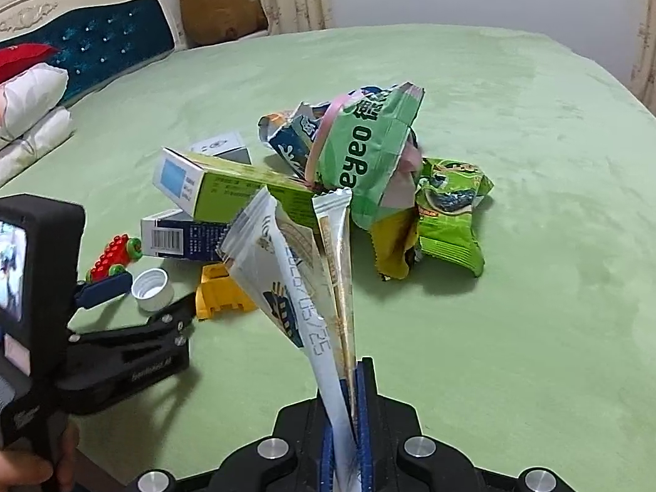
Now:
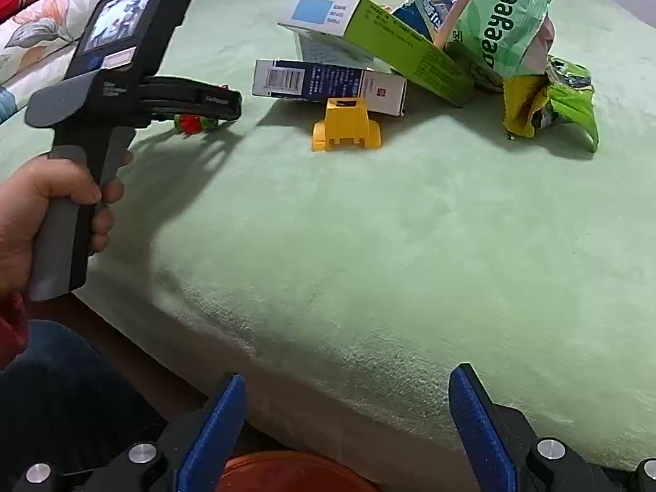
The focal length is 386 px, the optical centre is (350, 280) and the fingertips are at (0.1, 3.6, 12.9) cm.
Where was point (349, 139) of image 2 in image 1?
[228, 305]
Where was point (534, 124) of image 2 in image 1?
[407, 262]
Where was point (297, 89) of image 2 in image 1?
[180, 249]
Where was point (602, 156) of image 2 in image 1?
[487, 281]
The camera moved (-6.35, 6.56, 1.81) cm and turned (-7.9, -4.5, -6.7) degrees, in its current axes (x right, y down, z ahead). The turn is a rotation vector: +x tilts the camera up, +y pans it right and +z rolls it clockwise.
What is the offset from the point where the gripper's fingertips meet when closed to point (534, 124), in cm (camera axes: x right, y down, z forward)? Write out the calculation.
Same point in image 1: (407, 262)
Lens distortion: too large to triangulate
Depth ≈ 22.5 cm
Right of the camera ≈ 12.5 cm
Down from the camera ≈ -10.6 cm
Offset = (right, down, depth) - fingertips = (12.5, -10.6, 22.5) - (0.1, 3.6, 12.9) = (12.4, -14.2, 9.6) cm
Between the fingers? no
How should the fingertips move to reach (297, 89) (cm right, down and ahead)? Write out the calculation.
Same point in image 1: (180, 249)
Lens distortion: too large to triangulate
Depth ≈ 25.6 cm
Right of the camera ≈ -3.8 cm
Down from the camera ≈ -13.9 cm
Offset = (right, down, depth) - fingertips = (-3.8, -13.9, 25.6) - (0.1, 3.6, 12.9) = (-3.9, -17.5, 12.7) cm
Between the fingers? no
